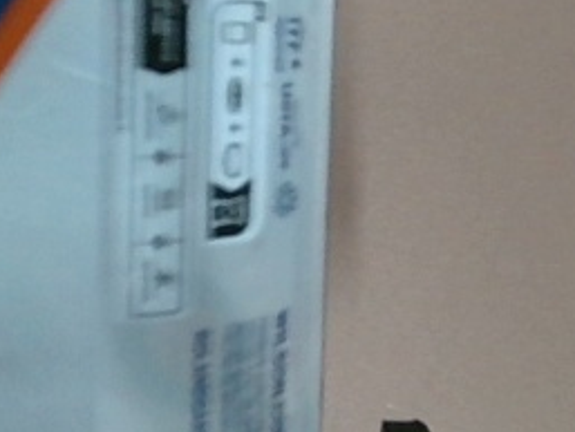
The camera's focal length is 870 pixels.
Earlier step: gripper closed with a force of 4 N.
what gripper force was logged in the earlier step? The logged gripper force was 4 N.
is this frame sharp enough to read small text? No, the image is too blurry to read the small print reliably.
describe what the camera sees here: A pale, light-blue package with printed labels and icons turned sideways lies on a plain tan surface, with a bit of orange in the top left corner and a small black object at the bottom edge.
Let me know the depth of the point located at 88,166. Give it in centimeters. 9.9 centimeters.
